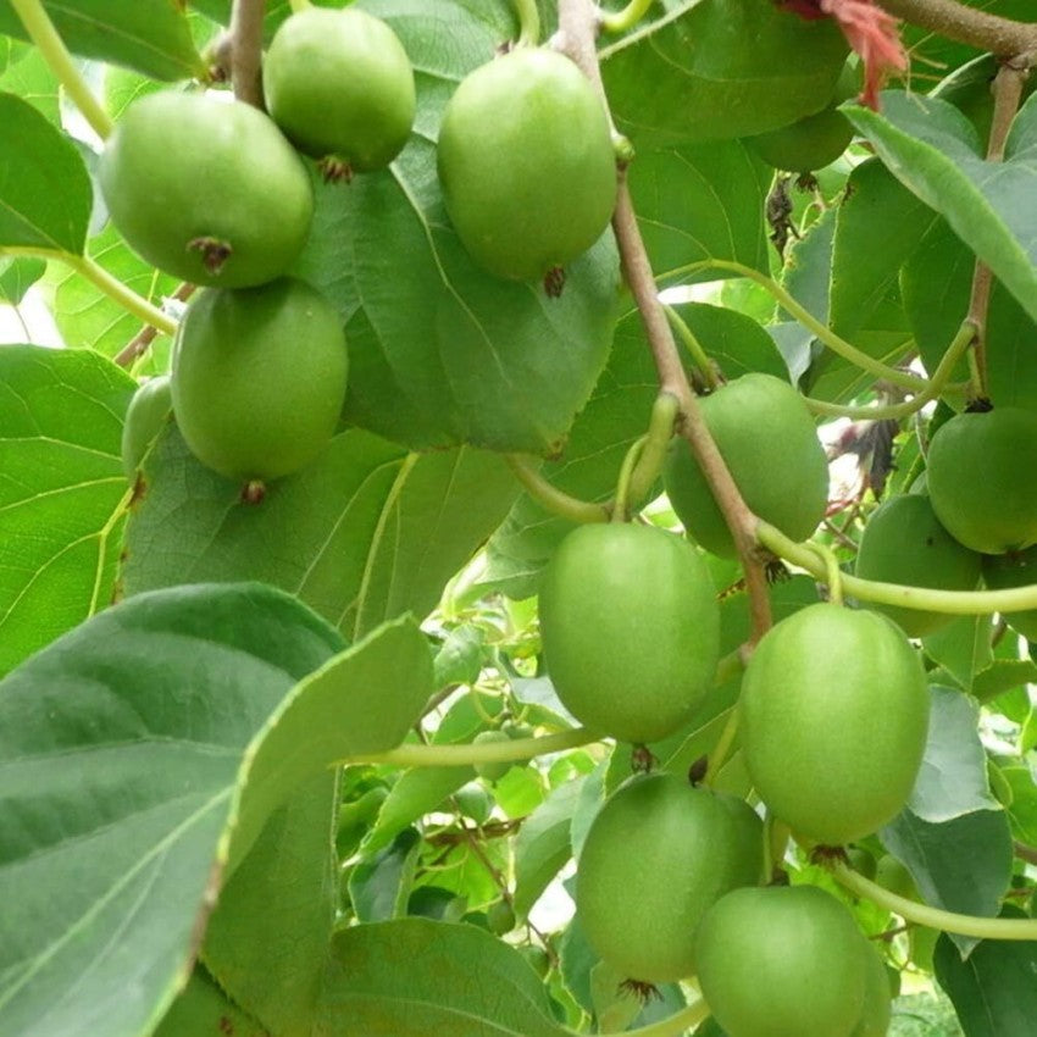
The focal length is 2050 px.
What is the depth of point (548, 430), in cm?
27.4
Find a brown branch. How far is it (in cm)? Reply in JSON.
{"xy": [996, 153], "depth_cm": 29.4}
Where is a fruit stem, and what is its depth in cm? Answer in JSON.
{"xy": [477, 752], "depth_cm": 26.7}
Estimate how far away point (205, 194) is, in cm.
23.5
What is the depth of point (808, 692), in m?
0.240
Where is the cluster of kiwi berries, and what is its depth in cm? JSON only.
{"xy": [789, 739], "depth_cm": 24.0}
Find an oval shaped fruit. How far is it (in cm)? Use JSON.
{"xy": [833, 721], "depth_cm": 23.8}
